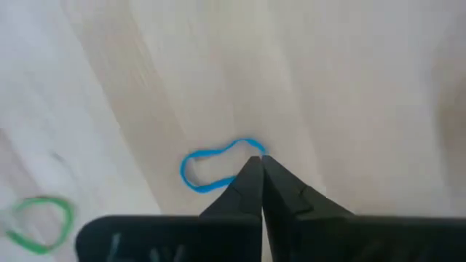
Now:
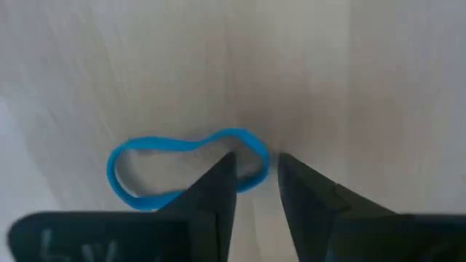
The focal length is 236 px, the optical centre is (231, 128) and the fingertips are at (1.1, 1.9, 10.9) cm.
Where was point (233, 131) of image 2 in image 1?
[242, 137]
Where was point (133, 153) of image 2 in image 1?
[192, 160]
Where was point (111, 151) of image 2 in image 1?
[180, 162]
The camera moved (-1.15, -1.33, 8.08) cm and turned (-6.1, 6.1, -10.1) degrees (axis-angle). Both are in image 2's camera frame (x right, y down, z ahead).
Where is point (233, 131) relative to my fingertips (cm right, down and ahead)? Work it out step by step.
In image 1: (242, 137)
Lens distortion: small
Corrected for the turn = (242, 137) rotated by (6.1, -6.1, 10.1) degrees = (217, 112)
Parallax in y = 112 − 131 = -19 px
Pixels from centre = 112 − 128 = -16 px
Depth = (focal length × move down − pixels from centre × move ahead) ÷ parallax = (236 × (-1.33) − (-16) × 8.08) ÷ (-19) = (-313.88 − (-129.28)) ÷ (-19) = -184.6 ÷ (-19) = 9.7 cm
Right of the camera = (x − centre x) × depth ÷ focal length = (233 − 231) × 9.7 ÷ 236 = 0.1 cm
Down from the camera = (y − centre y) × depth ÷ focal length = (131 − 128) × 9.7 ÷ 236 = 0.1 cm
From the fingertips = (right, down, depth) − fingertips = (0.1, 0.1, 9.7) − (1.1, 1.9, 10.9) = (-1.0, -1.8, -1.2) cm
Is that point where the fingertips would close? no
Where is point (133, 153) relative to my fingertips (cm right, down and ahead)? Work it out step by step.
In image 1: (192, 160)
Lens distortion: small
Corrected for the turn = (192, 160) rotated by (6.1, -6.1, 10.1) degrees = (163, 126)
Parallax in x = 163 − 133 = 30 px
Pixels from centre = 163 − 231 = -68 px
Depth = (focal length × move right − pixels from centre × move ahead) ÷ parallax = (236 × (-1.15) − (-68) × 8.08) ÷ 30 = (-271.4 − (-549.44)) ÷ 30 = 278.04 ÷ 30 = 9.3 cm
Right of the camera = (x − centre x) × depth ÷ focal length = (133 − 231) × 9.3 ÷ 236 = -3.9 cm
Down from the camera = (y − centre y) × depth ÷ focal length = (153 − 128) × 9.3 ÷ 236 = 1.0 cm
From the fingertips = (right, down, depth) − fingertips = (-3.9, 1.0, 9.3) − (1.1, 1.9, 10.9) = (-5.0, -0.9, -1.6) cm
Is that point where the fingertips would close? maybe
